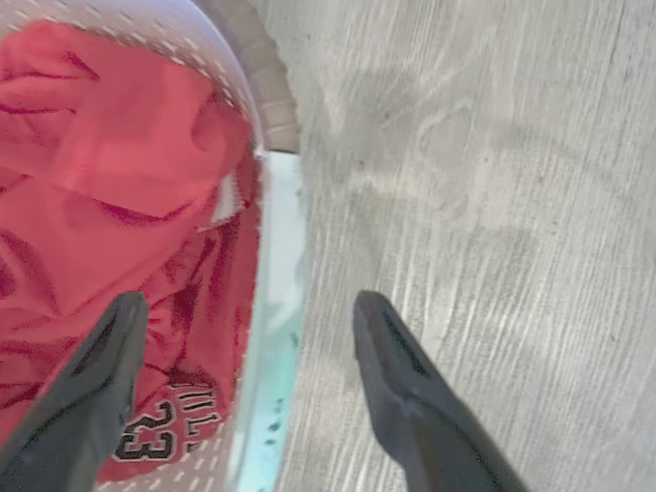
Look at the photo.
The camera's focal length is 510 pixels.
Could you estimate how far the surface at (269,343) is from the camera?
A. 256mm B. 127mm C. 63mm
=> B
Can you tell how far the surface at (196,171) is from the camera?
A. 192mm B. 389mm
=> A
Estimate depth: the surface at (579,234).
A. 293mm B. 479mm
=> A
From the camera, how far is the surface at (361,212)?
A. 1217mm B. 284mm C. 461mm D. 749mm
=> B
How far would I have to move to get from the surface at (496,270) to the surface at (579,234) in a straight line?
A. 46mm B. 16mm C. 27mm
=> A
